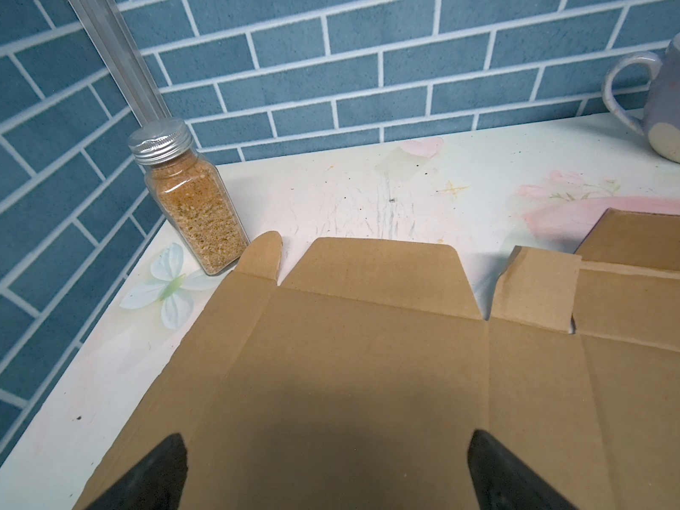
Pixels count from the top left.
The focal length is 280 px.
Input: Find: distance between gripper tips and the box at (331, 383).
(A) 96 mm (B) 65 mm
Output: (A) 96 mm
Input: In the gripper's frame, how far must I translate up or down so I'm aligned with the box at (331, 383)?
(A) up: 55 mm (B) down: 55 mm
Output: (B) down: 55 mm
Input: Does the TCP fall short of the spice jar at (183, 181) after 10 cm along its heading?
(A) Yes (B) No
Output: (A) Yes
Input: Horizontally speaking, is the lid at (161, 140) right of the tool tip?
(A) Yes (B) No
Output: (B) No
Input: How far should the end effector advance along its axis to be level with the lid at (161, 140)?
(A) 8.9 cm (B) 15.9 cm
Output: (B) 15.9 cm
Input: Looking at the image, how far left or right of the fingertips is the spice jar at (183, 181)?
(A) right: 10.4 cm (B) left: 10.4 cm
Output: (B) left: 10.4 cm
